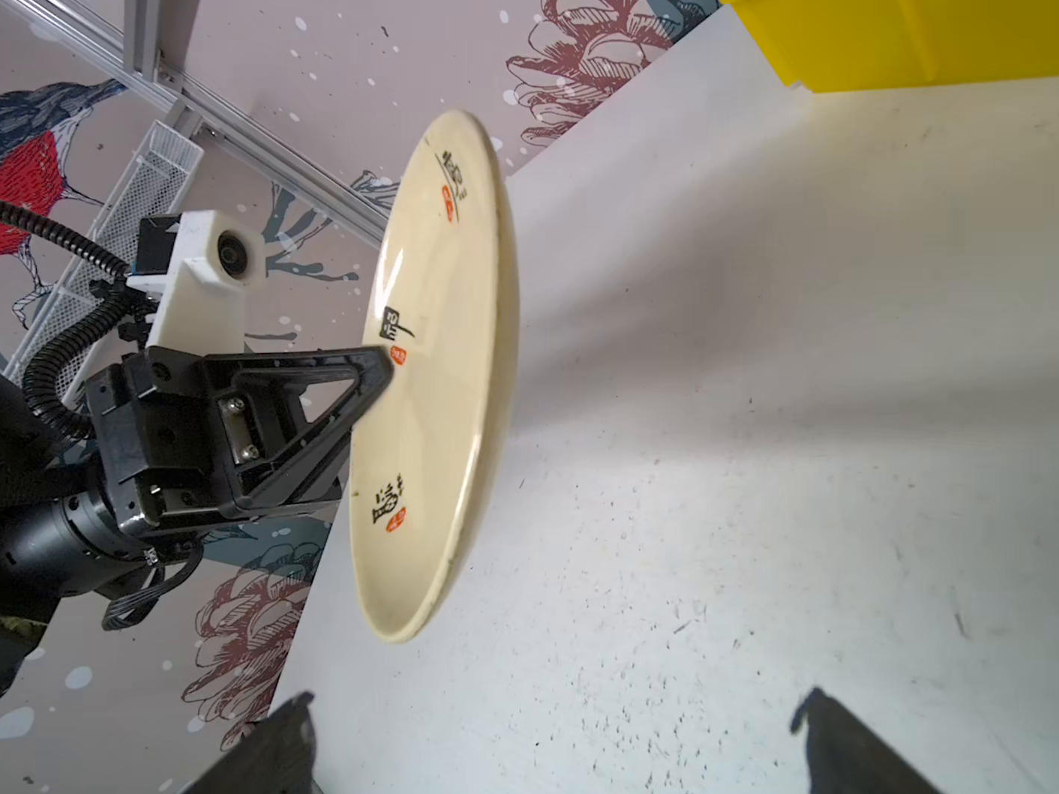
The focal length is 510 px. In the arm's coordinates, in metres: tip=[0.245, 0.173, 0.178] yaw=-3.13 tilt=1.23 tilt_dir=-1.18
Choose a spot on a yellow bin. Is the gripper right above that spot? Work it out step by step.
Yellow bin: at (835, 40)
Where the gripper would land: (882, 772)
Offset right in the picture ≈ 0.099 m (measured in the arm's xy plane; from this camera angle, the point appears left of the landing spot)
Offset up in the picture ≈ 0.316 m
Picture right, in the arm's axes = (cos(yaw), sin(yaw)) = (cos(-3.13), sin(-3.13)) = (-1.000, -0.012)
Picture up, in the arm's axes = (-sin(yaw), cos(yaw)) = (0.012, -1.000)
Move = offset right × picture right + offset up × picture up = 0.099 × (-1.000, -0.012) + 0.316 × (0.012, -1.000) = (-0.095, -0.317) m
New position = tip + move = (0.245, 0.173) + (-0.095, -0.317) = (0.150, -0.144) m
Distance to move = √((-0.095)² + (-0.317)²) = 0.331 m
Lined up (within 0.02 m)? 0.331 ≥ 0.02, so no
